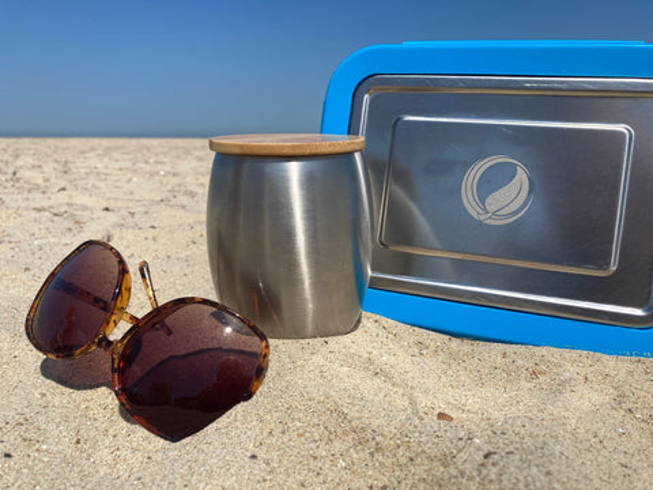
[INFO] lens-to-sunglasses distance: 40.2 centimeters.
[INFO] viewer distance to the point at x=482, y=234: 47.1 centimeters.
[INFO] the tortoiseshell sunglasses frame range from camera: 41.8 centimeters.
